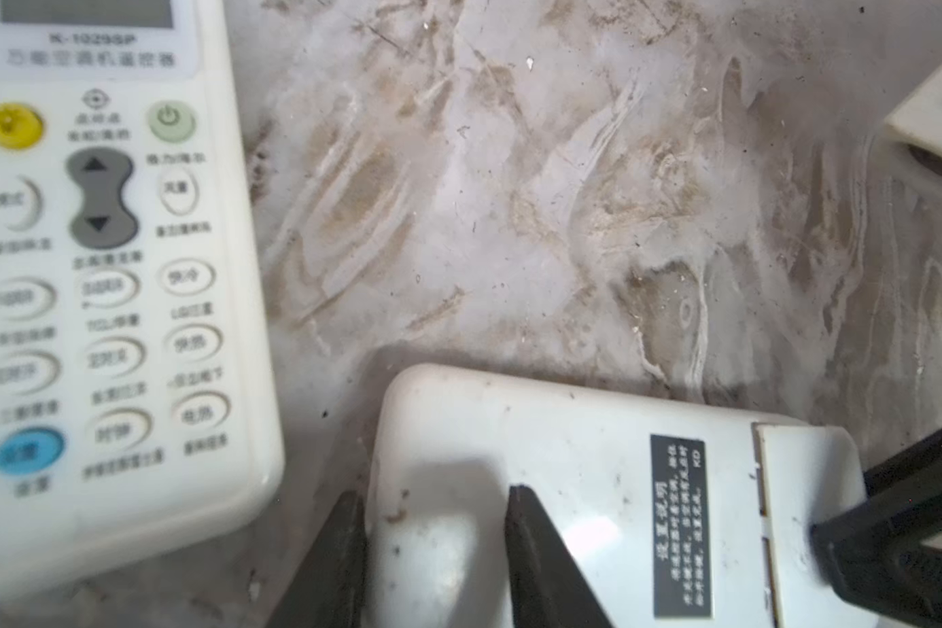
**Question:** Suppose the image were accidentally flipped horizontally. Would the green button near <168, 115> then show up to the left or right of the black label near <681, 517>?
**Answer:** right

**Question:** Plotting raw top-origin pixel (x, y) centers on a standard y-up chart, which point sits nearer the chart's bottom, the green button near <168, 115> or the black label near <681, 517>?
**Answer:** the green button

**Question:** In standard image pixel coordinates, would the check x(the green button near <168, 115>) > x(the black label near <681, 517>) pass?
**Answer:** no

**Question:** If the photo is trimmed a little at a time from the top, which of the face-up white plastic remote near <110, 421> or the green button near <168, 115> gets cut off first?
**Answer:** the green button

